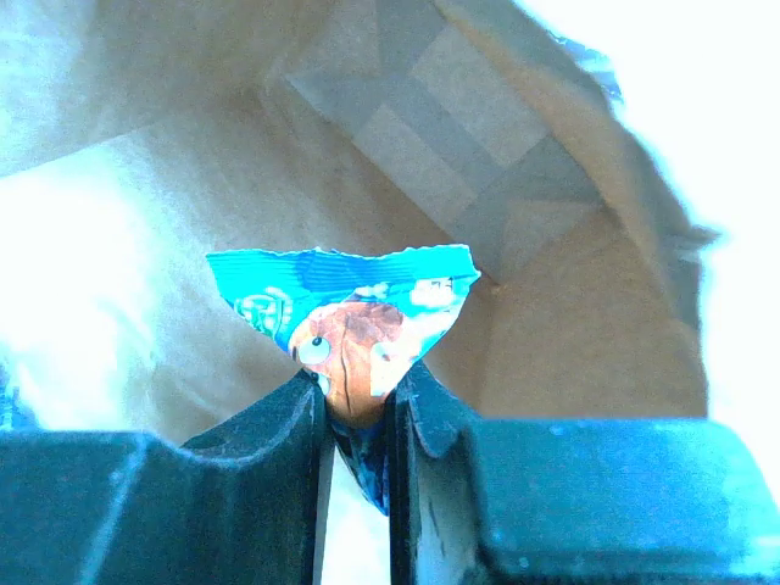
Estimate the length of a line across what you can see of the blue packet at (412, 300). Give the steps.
Real size ~ 4.3 cm
Endpoints: (311, 374), (471, 258)
Apparent size = sqrt((471 - 311)**2 + (374 - 258)**2) = 198 px
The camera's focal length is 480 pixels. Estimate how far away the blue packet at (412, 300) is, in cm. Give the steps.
Distance = focal length * real size / apparent size = 480 * 4.3 / 198 = 10.4 cm
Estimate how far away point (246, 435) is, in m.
0.075
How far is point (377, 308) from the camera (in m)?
0.102
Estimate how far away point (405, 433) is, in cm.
8.3
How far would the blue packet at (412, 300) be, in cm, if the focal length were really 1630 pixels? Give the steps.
Distance = focal length * real size / apparent size = 1630 * 4.3 / 198 = 35.4 cm
